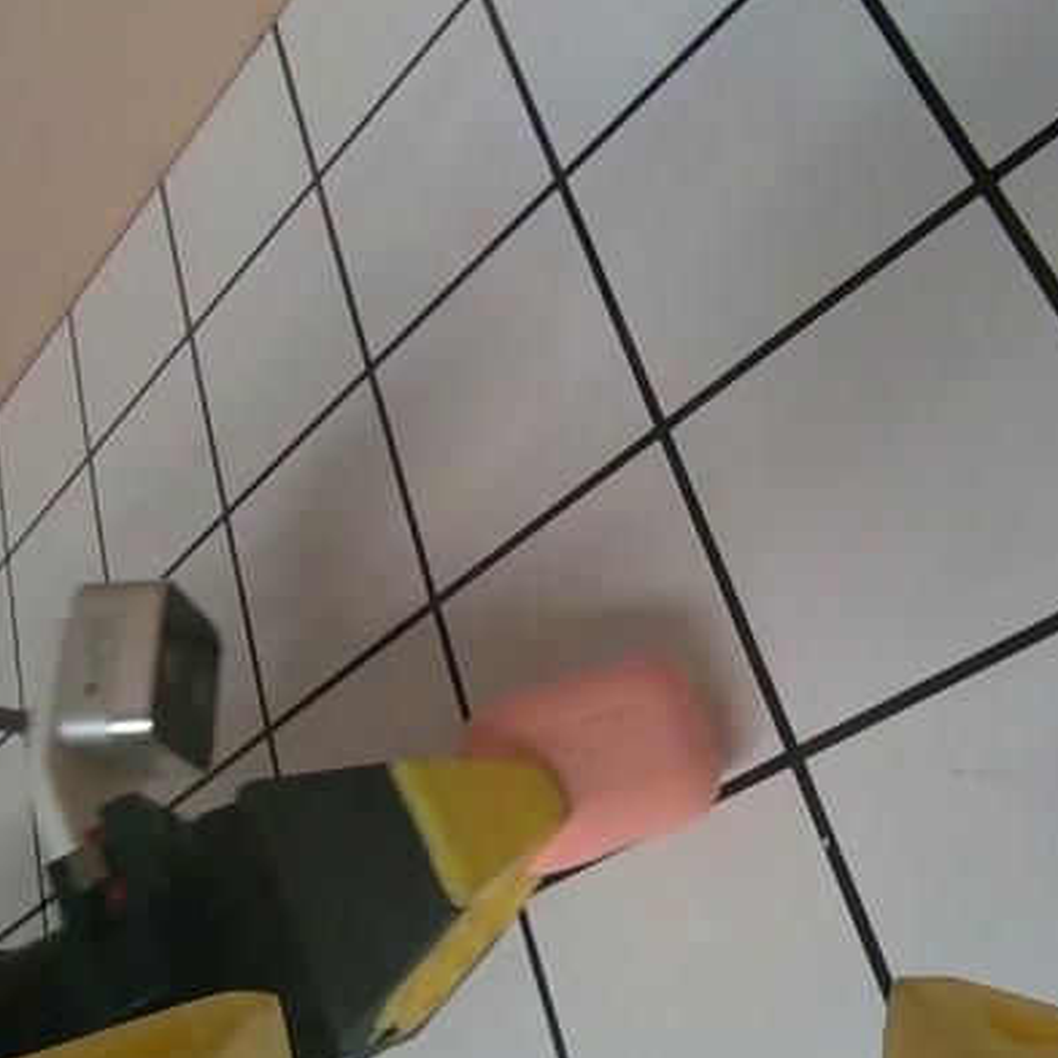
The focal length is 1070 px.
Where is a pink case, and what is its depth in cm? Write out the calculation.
Pixel: (600, 757)
Opposite edges: (567, 679), (626, 847)
Span in the image = √((626 − 567)² + (847 − 679)²) = 178 px
Actual span ≈ 4.2 cm
Depth = focal length × actual span / span in the image = 1070 × 4.2 / 178 = 25.2 cm
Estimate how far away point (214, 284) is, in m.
0.475
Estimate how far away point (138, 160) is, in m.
0.512
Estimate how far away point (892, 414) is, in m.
0.255
